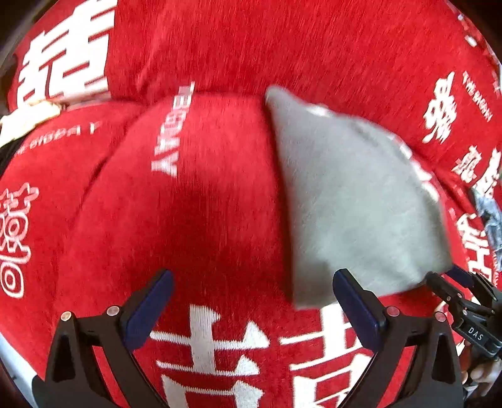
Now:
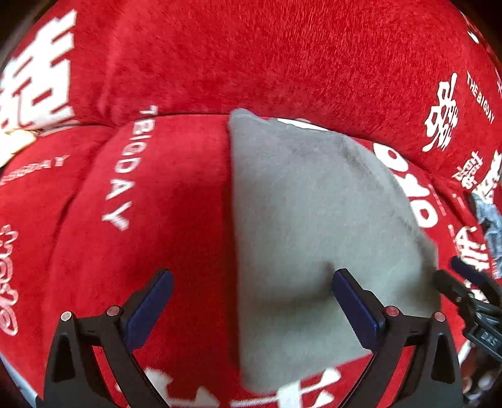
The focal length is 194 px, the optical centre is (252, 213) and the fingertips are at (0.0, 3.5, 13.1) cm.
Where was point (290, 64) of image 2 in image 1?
[314, 59]
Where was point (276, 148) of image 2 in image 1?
[313, 129]
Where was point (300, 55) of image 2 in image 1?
[323, 52]
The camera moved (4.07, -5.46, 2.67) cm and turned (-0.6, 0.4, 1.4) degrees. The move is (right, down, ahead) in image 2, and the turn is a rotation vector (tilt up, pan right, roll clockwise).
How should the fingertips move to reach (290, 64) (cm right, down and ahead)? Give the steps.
Same point in image 1: (314, 59)
Lens distortion: too large to triangulate
Depth by eye ≈ 18.6 cm
Right of the camera ≈ 4.7 cm
Down from the camera ≈ -18.6 cm
Offset = (right, down, depth) − fingertips = (4.7, -18.6, 18.6) − (0.0, 3.5, 13.1) = (4.7, -22.1, 5.5) cm
Would closing now pinch that exact spot? no
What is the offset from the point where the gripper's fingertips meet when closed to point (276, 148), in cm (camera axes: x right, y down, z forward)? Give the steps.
Same point in image 1: (313, 129)
Lens distortion: too large to triangulate
Depth by eye ≈ 18.3 cm
Right of the camera ≈ 2.4 cm
Down from the camera ≈ -6.4 cm
Offset = (right, down, depth) − fingertips = (2.4, -6.4, 18.3) − (0.0, 3.5, 13.1) = (2.4, -9.9, 5.2) cm
Would closing now pinch that exact spot? no
